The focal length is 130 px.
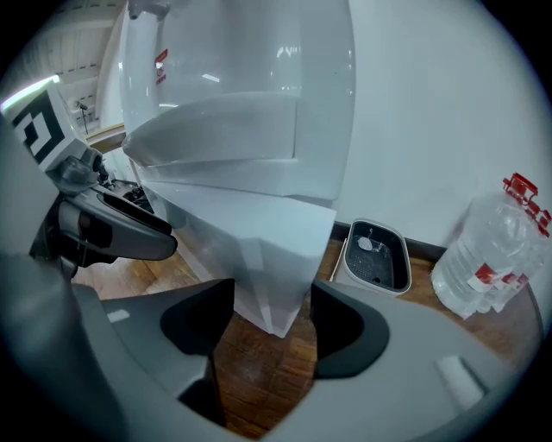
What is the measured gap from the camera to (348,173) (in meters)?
0.381

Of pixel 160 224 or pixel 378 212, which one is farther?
pixel 378 212

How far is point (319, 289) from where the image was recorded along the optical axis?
0.072 meters

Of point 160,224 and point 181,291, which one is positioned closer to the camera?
point 181,291

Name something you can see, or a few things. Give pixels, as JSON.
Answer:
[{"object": "cabinet door", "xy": [258, 251]}]

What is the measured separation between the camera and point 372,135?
294mm

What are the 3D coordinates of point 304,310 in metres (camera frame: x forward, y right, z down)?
(0.323, 0.084, 0.265)

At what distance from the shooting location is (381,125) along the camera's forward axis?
26.6 cm

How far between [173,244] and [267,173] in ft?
0.501

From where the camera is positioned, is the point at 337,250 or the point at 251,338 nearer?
the point at 251,338

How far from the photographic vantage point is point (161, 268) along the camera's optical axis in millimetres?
423

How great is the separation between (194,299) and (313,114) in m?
0.111

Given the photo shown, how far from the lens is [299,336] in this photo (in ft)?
0.874

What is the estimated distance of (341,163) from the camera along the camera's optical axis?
0.063 metres

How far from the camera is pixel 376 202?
1.273 feet

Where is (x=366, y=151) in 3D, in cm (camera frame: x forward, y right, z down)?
(32.4, 27.9, -20.5)

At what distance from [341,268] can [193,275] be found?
1.594ft

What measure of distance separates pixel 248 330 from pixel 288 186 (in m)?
0.390
